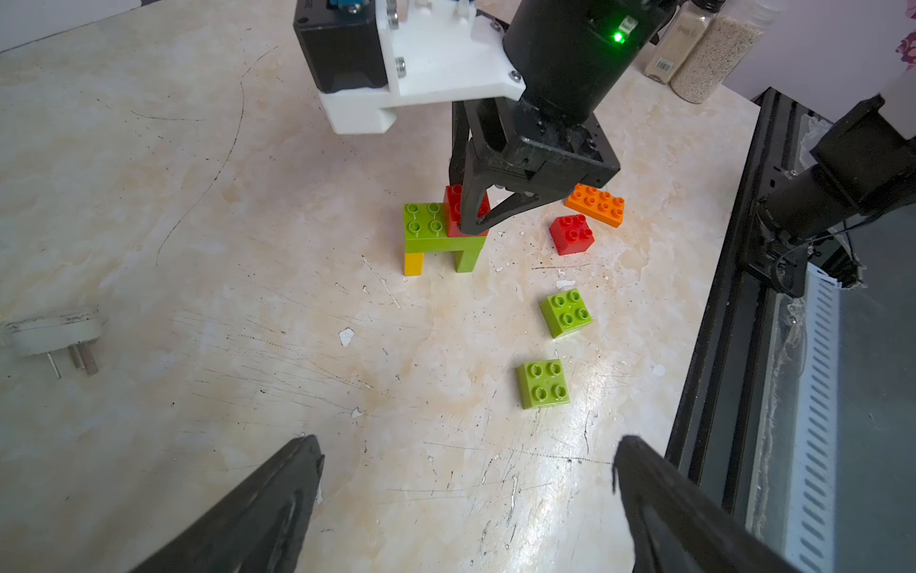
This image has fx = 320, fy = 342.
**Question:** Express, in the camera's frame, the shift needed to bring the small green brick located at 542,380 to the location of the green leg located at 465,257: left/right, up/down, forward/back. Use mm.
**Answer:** left 59; up 91; forward 27

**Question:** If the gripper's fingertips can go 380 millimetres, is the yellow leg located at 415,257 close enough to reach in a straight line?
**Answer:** Yes

